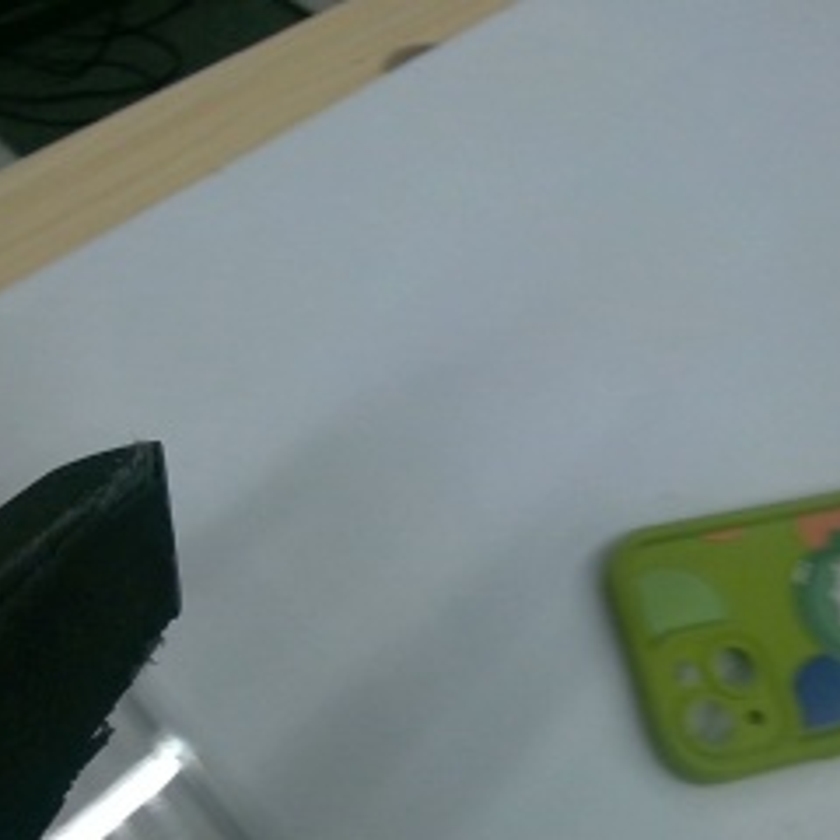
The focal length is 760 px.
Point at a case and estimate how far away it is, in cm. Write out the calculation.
Pixel: (803, 621)
Endpoints: (760, 509), (826, 756)
Apparent size = √((826 - 760)² + (756 - 509)²) = 256 px
Physical size ≈ 7.4 cm
Depth = focal length × physical size / apparent size = 760 × 7.4 / 256 = 22.0 cm
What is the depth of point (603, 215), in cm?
33.6
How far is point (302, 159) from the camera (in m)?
0.348
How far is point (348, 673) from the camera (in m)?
0.226
